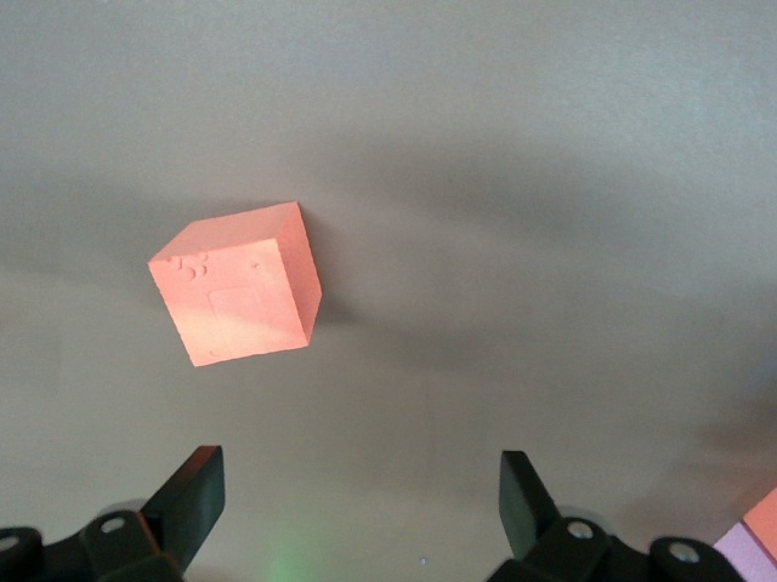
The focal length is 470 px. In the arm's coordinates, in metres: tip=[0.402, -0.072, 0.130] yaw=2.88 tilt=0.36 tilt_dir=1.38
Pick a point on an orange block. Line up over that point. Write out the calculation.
Orange block: at (236, 278)
Going straight down, the gripper lands at: (368, 298)
Error right in the image ~ -0.060 m
Error up in the image ~ 0.041 m
Image right, in the arm's axes = (cos(yaw), sin(yaw)) = (cos(2.88), sin(2.88)) = (-0.966, 0.259)
Image up, in the arm's axes = (-sin(yaw), cos(yaw)) = (-0.259, -0.966)
Move = error right * image right + error up * image up = -0.060 * (-0.966, 0.259) + 0.041 * (-0.259, -0.966) = (0.047, -0.055) m
Target = tip + move = (0.402, -0.072) + (0.047, -0.055) = (0.449, -0.127) m
Length of the move = sqrt(0.047**2 + (-0.055)**2) = 0.072 m
Lined up to begin with (within 0.02 m)? 0.072 >= 0.02, so no
